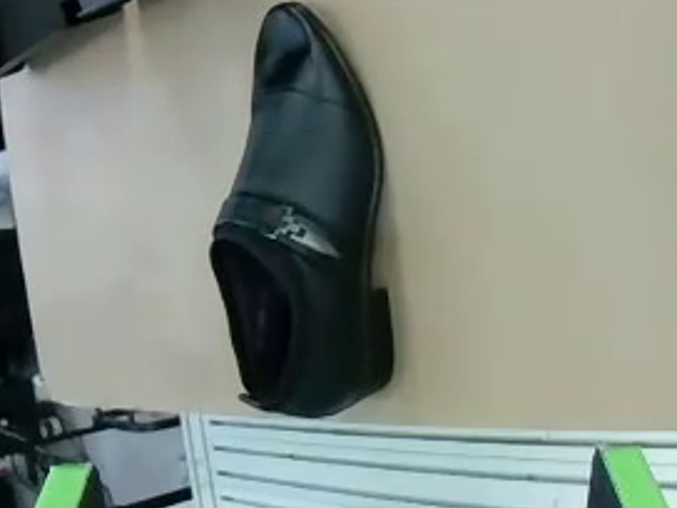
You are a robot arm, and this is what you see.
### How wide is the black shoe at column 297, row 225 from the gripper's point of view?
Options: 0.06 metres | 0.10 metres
0.10 metres

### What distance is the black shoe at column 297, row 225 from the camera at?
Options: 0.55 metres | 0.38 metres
0.55 metres

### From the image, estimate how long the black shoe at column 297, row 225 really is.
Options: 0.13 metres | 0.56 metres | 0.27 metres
0.27 metres

